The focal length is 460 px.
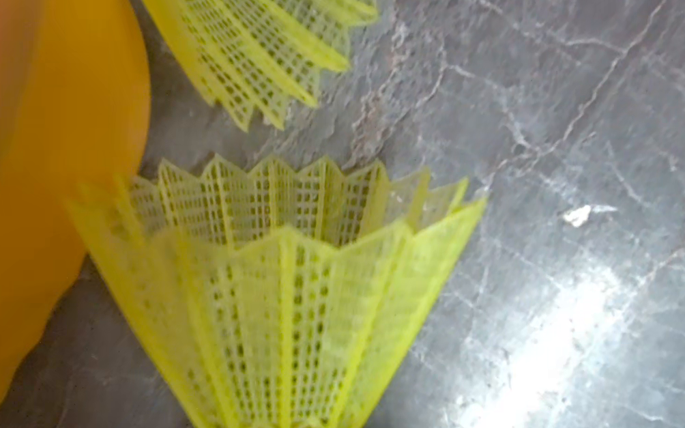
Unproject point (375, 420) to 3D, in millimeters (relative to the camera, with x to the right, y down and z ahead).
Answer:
(8, 46, 107)

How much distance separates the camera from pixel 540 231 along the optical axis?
0.361ft

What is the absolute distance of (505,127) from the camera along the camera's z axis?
0.364ft

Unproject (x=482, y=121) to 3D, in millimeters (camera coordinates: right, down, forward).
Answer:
(31, -19, 111)

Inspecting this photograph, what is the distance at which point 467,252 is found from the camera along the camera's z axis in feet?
0.36

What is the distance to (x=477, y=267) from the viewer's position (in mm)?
109

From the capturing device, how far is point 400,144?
0.11 metres

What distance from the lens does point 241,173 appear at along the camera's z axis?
0.356 feet

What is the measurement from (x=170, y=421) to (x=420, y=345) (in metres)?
0.06

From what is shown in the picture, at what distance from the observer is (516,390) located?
4.27 inches

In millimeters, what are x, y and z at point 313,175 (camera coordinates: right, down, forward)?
(-7, -8, 109)

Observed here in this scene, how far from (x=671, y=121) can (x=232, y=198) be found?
10.0 centimetres

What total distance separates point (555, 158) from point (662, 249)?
3.1 centimetres

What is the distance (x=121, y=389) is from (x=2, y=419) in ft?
0.10

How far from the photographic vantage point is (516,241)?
110mm

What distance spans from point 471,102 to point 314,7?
4.2 centimetres

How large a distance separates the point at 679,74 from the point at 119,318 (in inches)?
5.49

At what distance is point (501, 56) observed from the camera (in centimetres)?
11.2
